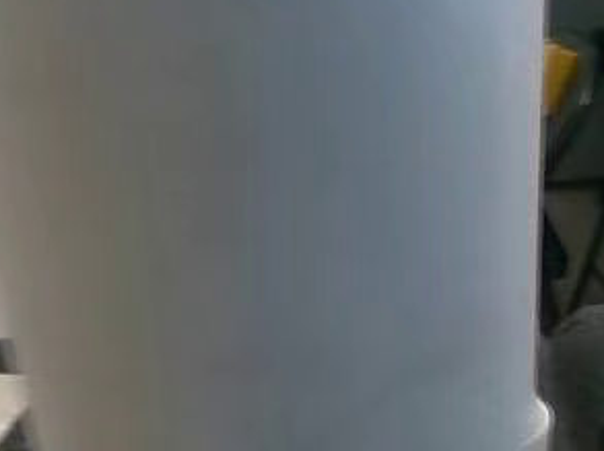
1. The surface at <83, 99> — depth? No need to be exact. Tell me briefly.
It's about 6 cm away.
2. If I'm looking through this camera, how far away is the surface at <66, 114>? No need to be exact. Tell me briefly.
About 6 cm.
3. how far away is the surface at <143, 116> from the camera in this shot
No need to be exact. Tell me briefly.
Approximately 6 cm.
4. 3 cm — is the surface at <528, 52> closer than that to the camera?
nope
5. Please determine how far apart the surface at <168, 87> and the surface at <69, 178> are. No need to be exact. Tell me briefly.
approx 1 cm
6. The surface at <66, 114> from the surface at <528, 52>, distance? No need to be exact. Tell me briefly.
Somewhere around 4 cm.
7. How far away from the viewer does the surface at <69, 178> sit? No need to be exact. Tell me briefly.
The surface at <69, 178> sits about 6 cm away.
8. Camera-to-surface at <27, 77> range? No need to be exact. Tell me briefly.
The depth is 6 cm.
